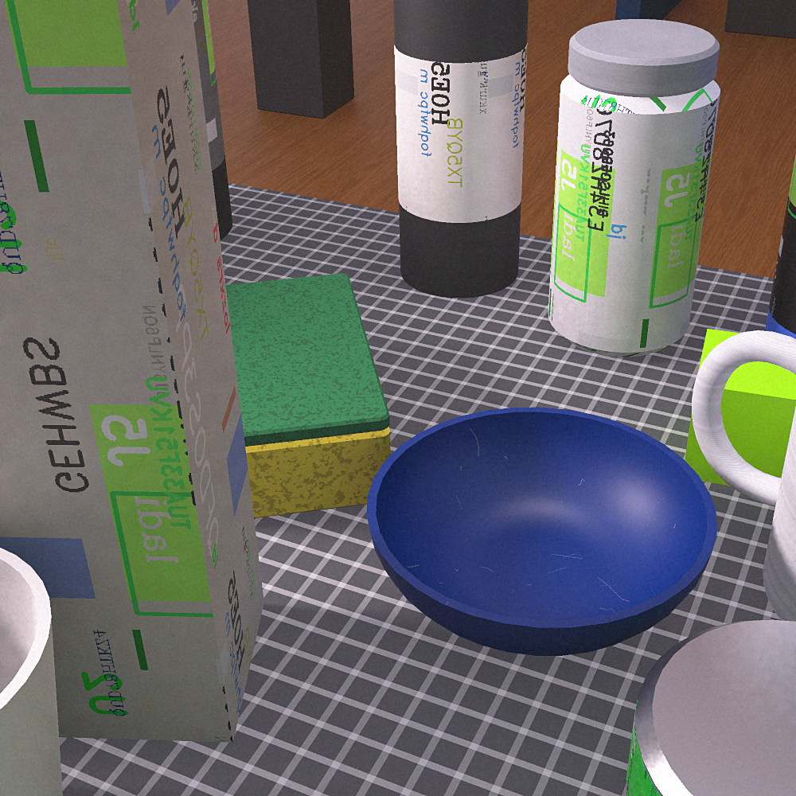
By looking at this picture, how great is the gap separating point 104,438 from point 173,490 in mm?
21

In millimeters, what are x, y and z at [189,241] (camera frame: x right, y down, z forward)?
(-50, -38, 273)

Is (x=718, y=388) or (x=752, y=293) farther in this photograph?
(x=752, y=293)

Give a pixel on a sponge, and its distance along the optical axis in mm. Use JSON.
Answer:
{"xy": [306, 394], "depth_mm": 414}

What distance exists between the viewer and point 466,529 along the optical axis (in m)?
0.40

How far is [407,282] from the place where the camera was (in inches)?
22.32

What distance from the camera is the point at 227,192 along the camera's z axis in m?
0.62

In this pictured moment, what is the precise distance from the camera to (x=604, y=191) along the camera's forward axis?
46.0cm

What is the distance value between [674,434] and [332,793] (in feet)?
0.70

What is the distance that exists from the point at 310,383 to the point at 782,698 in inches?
7.89

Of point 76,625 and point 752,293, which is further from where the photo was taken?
point 752,293

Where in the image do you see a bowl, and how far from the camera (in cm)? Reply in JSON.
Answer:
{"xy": [540, 528], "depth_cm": 40.2}

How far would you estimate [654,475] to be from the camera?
392 millimetres

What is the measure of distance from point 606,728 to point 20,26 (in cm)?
24.3

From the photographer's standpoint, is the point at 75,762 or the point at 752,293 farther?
the point at 752,293

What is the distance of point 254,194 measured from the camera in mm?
666

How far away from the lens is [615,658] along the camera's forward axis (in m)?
0.35

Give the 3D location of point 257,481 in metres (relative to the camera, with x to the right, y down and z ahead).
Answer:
(-0.050, 0.030, 0.406)

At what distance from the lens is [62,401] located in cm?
26.7
